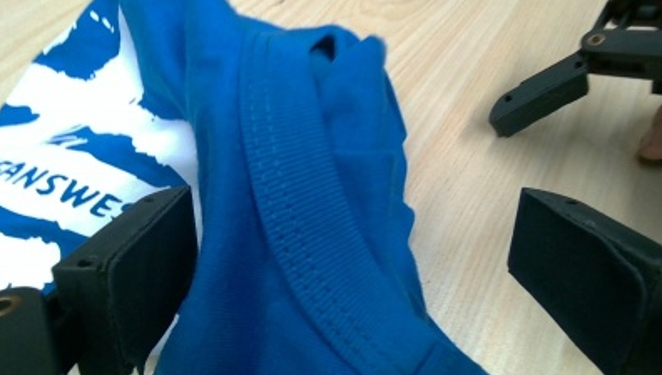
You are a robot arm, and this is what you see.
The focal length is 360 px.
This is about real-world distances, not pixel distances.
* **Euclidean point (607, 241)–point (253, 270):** 66 mm
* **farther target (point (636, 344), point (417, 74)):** point (417, 74)
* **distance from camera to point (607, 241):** 68 mm
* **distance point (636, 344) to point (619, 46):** 124 mm
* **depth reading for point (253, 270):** 68 mm
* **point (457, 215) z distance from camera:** 155 mm
